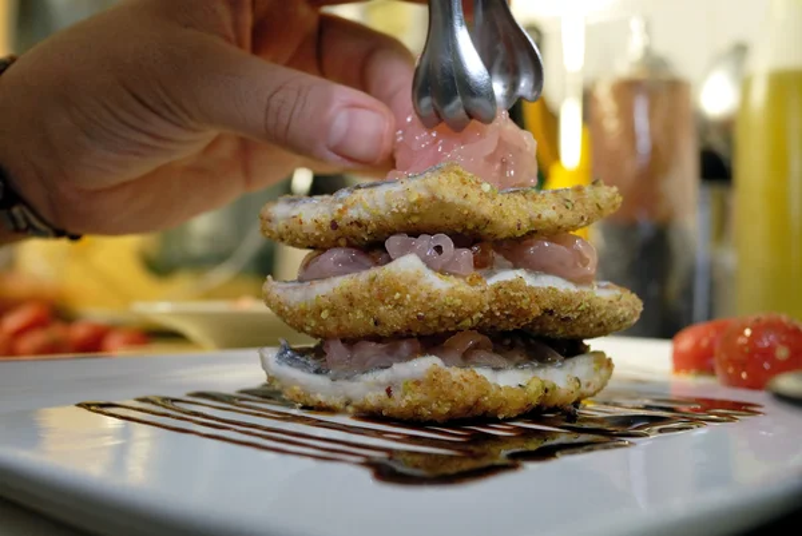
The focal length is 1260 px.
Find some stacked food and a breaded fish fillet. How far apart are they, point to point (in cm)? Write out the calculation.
Stacked food: pixel (445, 285), depth ≈ 32.6 cm
Breaded fish fillet: pixel (448, 302), depth ≈ 32.6 cm
Difference in the image plane ≈ 0.5 cm
Depth difference = 32.6 - 32.6 = 0.0 cm
Total distance = √(difference in the image plane² + depth difference²) = √(0.5² + 0.0²) = 0.5 cm
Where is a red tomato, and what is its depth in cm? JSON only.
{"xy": [698, 346], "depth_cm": 42.6}
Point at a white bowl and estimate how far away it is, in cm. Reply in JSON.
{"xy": [222, 322], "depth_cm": 53.0}
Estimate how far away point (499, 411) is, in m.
0.330
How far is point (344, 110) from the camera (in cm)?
38.3
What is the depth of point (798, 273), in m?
0.581
